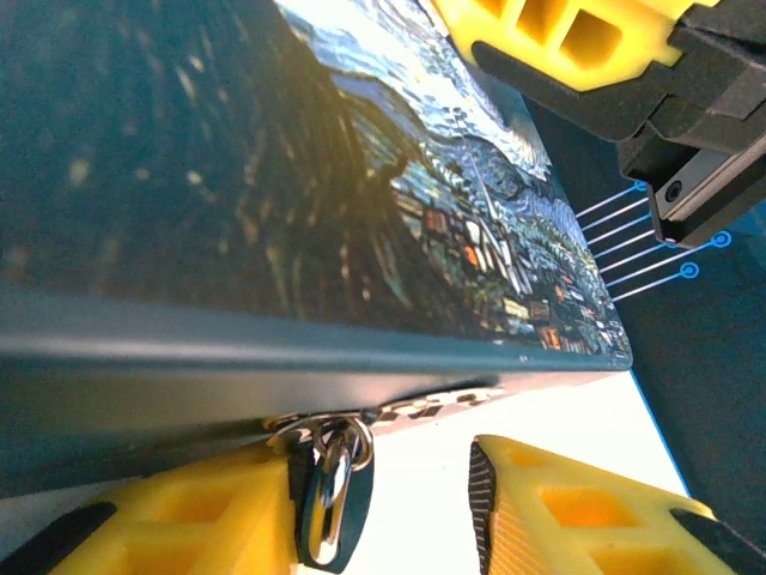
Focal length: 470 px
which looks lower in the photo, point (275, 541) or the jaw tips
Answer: point (275, 541)
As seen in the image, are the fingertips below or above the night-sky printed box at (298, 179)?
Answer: below
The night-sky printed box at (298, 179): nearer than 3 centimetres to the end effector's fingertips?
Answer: no
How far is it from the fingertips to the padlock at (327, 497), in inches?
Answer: 0.8 inches
